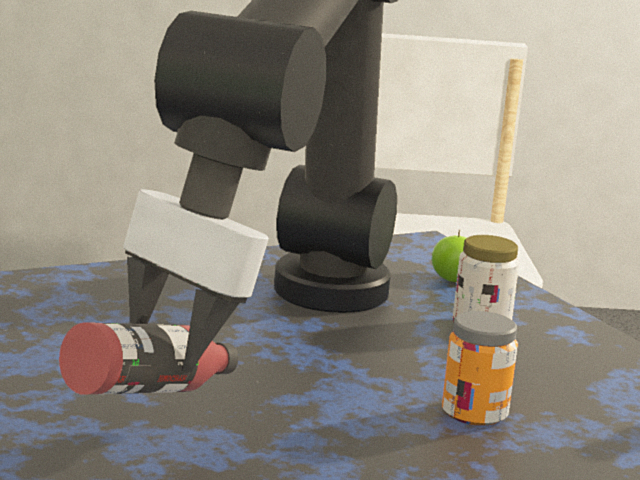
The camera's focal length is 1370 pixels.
Input: Estimate the distance from the camera to the jar seen at <480, 368>.
1) 3 ft
2) 6 ft
3) 4 ft
Output: 3)
Input: Of the bottle seen at <137, 359> and point <581, 205>, which lies nearer to the camera?
1) point <581, 205>
2) the bottle seen at <137, 359>
Output: 2)
Input: What's the range from the camera to point <114, 357>? Round it.
Output: 4 ft
Input: Depth reading at point <193, 411>?
1) 4 ft
2) 13 ft
3) 8 ft
4) 3 ft
Output: 1)
Input: Point <552, 106> is it farther from camera than point <432, 439>?
1) Yes
2) No
Output: 1)
Input: So how far away from us is point <17, 374> in this picture?
1) 5 ft
2) 3 ft
3) 2 ft
Output: 1)
Input: For the log: distance between the bottle seen at <137, 359> and the jar seen at <480, 368>? Round it.
Output: 1 ft
